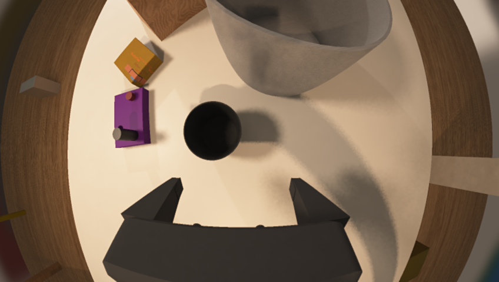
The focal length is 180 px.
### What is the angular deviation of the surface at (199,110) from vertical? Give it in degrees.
4

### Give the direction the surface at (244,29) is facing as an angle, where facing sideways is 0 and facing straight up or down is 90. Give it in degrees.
0

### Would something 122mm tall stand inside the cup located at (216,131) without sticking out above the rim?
nope

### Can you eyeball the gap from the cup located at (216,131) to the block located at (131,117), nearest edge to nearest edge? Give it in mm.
85

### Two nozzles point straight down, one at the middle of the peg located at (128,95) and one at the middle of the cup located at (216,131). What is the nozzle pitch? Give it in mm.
157

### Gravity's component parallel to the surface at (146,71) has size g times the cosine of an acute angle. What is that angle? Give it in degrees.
0

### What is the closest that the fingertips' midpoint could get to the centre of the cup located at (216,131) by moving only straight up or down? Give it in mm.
59

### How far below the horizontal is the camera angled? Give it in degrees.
89

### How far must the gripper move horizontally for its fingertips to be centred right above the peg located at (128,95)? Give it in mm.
207

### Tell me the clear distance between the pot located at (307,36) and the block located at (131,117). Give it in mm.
142

